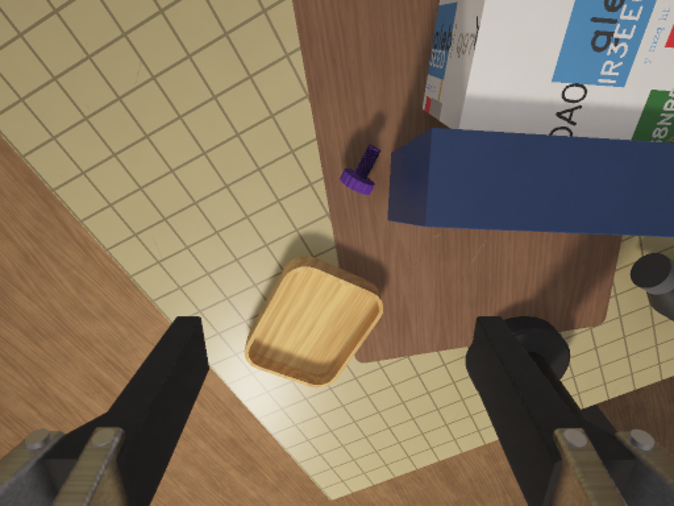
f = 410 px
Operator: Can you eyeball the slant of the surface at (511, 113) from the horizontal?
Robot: 0 deg
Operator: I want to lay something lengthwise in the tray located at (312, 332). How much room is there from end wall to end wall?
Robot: 10.5cm
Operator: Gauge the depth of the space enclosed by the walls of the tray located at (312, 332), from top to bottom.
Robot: 1.4cm
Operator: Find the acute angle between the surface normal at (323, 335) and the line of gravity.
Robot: 0 deg
